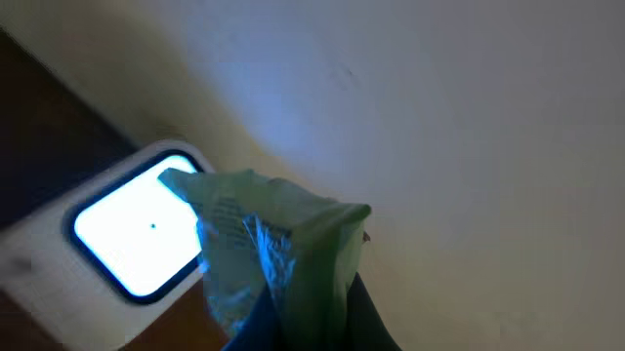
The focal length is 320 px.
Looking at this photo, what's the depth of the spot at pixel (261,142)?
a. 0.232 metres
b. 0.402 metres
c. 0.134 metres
a.
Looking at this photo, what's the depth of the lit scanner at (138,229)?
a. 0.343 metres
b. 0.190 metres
b.
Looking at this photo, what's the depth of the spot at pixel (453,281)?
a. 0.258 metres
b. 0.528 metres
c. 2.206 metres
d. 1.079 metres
a.
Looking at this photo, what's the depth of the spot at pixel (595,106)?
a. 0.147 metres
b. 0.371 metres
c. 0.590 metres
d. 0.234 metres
a.
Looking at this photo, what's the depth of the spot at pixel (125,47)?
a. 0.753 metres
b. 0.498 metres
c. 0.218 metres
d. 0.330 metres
c.
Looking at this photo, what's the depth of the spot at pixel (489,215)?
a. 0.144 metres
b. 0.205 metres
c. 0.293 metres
b.
